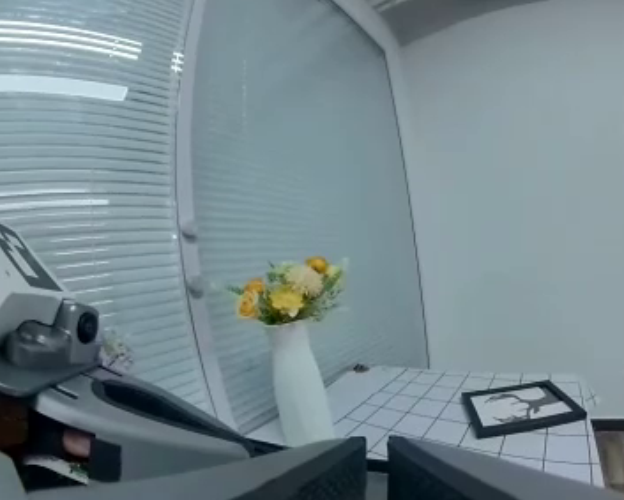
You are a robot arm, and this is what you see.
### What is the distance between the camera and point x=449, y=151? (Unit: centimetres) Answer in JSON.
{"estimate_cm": 129.6}

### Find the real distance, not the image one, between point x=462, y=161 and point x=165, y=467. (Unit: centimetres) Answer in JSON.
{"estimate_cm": 154.2}

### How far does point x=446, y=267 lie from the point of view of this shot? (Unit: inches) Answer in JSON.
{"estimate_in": 49.2}

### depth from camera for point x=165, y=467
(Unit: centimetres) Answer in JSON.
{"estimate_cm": 8.6}

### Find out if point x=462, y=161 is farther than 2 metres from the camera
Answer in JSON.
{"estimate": false}

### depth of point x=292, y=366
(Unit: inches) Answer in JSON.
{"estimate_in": 16.5}

